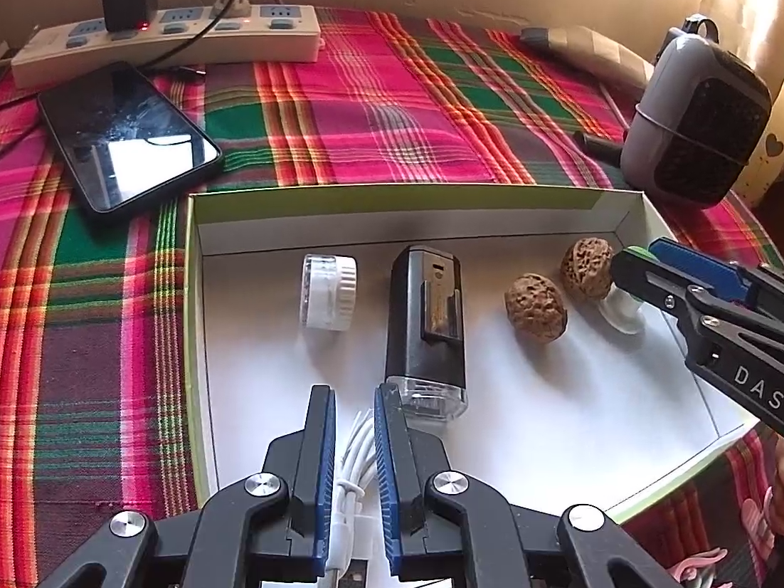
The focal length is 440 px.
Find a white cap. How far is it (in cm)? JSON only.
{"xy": [326, 276], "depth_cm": 15.1}
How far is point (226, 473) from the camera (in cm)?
13.0
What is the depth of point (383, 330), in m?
0.172
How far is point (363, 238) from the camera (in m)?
0.192
